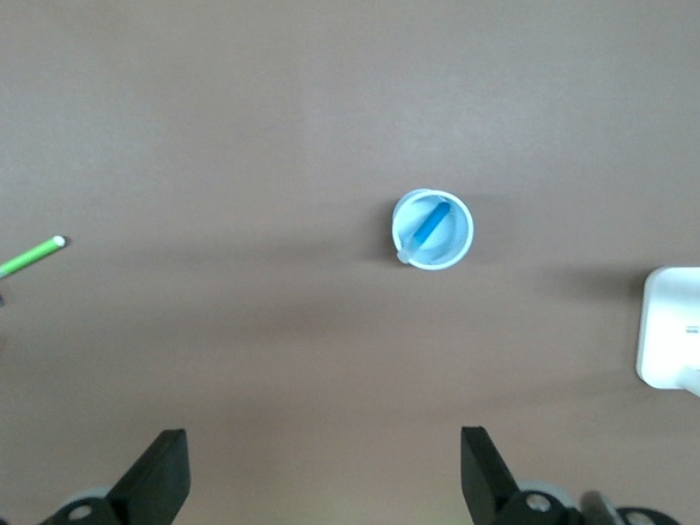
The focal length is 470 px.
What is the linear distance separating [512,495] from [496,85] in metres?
0.567

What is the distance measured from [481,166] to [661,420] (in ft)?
1.466

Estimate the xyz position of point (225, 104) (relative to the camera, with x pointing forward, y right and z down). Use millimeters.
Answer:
(604, -161, -205)

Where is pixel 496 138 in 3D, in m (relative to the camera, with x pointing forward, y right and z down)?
(0.593, 0.188, -0.159)

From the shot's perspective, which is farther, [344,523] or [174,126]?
[344,523]

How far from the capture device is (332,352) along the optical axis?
656 millimetres

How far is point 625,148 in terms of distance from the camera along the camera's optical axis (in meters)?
0.586

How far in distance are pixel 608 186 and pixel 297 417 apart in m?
0.531

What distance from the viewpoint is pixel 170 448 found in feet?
0.443

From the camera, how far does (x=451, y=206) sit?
575 millimetres

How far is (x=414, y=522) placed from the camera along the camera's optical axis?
27.42 inches

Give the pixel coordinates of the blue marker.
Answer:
[428,225]

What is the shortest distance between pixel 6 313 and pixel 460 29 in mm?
738

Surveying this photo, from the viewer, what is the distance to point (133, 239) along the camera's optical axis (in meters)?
0.641

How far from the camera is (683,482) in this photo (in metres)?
0.662

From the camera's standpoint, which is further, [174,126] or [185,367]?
[185,367]

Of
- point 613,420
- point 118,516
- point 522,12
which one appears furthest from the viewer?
point 613,420

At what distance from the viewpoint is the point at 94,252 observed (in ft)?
2.125
